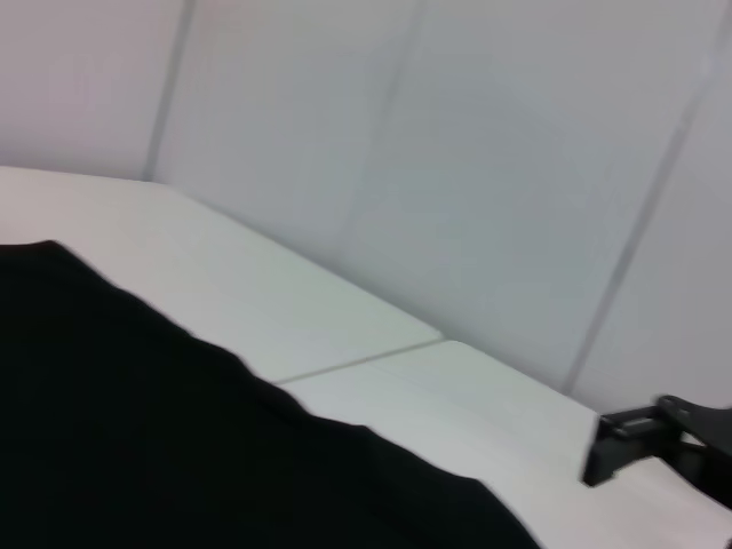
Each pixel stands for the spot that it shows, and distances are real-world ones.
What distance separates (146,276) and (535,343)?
0.503 m

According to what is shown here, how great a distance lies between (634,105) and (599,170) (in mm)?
85

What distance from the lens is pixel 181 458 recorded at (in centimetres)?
45.0

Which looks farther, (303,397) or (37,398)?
(303,397)

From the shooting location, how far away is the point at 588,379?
90.0 cm

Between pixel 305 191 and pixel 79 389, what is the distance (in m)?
0.636

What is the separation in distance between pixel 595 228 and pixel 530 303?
12.8 centimetres

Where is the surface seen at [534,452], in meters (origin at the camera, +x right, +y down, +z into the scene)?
(0.173, 0.170, 0.686)

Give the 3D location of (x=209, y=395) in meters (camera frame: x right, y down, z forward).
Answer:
(-0.114, 0.089, 0.536)

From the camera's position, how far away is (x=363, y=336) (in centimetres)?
82.1

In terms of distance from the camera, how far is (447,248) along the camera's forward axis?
3.203ft

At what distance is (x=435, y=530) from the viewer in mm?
468

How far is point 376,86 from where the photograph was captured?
1.004 meters

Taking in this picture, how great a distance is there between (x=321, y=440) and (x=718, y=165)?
58.3 cm

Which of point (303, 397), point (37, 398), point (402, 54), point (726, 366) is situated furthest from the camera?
point (402, 54)

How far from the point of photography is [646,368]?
2.843 feet

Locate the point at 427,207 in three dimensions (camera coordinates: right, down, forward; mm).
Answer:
(98, -101, 986)

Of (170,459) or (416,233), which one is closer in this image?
(170,459)

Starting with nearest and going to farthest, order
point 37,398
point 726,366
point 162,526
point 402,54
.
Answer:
point 162,526
point 37,398
point 726,366
point 402,54

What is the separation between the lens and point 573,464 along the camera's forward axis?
68.8cm

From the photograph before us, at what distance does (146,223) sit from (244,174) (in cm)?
23.2

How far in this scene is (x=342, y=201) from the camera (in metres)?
1.049

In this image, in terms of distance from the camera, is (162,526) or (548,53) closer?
(162,526)
